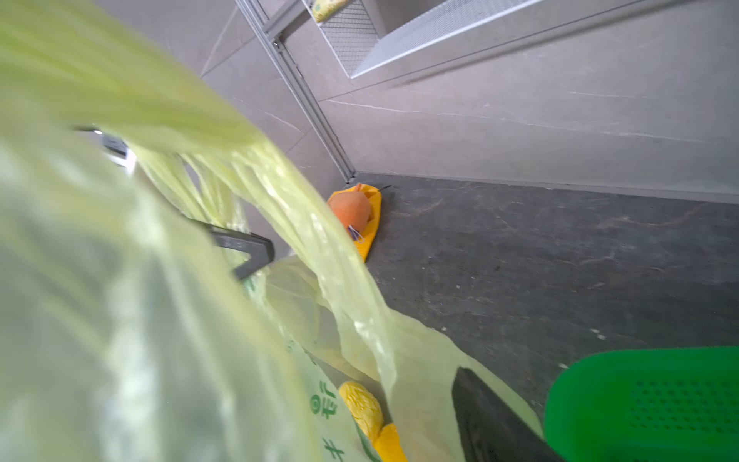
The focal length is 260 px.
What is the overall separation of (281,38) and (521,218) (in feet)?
2.236

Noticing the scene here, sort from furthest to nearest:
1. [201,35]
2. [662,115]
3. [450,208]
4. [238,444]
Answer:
[201,35]
[450,208]
[662,115]
[238,444]

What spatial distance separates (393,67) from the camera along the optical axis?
20.12 inches

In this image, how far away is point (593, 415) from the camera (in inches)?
8.27

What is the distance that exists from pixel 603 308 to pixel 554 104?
0.868ft

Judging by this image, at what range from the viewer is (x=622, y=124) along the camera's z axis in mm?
339

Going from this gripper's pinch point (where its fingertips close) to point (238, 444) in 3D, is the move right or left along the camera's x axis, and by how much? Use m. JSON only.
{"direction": "left", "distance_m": 0.039}

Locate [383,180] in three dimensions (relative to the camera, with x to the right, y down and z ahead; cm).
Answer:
(7.7, -13.3, 72.4)

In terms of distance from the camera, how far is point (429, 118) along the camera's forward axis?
0.536 metres

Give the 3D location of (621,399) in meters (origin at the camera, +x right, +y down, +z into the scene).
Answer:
(0.213, 0.125, 0.207)

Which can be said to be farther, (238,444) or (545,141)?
(545,141)

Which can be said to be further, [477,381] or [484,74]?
[484,74]

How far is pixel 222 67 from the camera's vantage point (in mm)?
626

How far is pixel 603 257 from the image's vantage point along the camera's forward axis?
13.17 inches

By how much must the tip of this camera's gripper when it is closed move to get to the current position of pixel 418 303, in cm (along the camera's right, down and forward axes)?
(10.4, 6.1, 33.5)

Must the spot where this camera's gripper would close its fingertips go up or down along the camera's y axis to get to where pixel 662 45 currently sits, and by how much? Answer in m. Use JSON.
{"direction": "up", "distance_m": 0.233}

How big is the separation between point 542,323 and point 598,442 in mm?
124

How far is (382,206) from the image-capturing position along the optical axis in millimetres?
650

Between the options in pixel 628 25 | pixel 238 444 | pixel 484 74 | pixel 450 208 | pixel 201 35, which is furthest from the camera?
pixel 201 35

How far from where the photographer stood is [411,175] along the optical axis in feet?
2.255

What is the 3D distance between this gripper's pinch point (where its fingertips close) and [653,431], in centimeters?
29.4

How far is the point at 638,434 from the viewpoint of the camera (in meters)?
0.221

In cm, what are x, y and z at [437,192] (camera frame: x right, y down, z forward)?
(18.3, -8.2, 57.8)

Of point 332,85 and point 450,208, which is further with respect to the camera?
point 332,85

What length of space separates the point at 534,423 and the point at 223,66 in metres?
0.836

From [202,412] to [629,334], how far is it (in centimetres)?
39.7

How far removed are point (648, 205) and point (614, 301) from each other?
0.147 metres
